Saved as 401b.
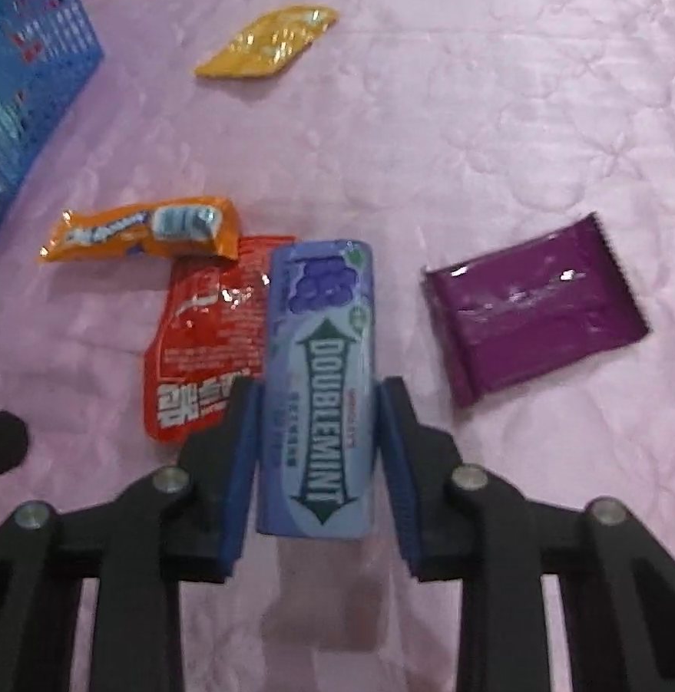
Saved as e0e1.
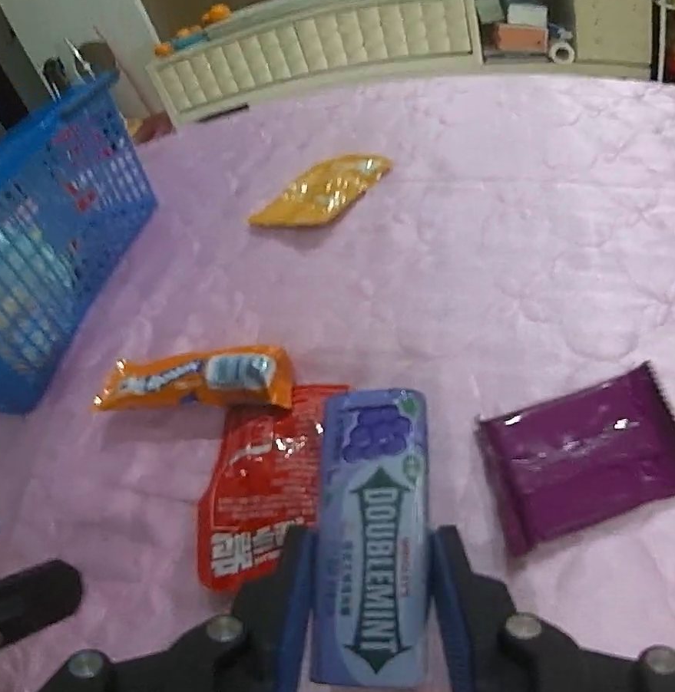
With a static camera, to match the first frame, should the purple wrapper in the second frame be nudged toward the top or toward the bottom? toward the top
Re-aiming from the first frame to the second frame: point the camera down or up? up
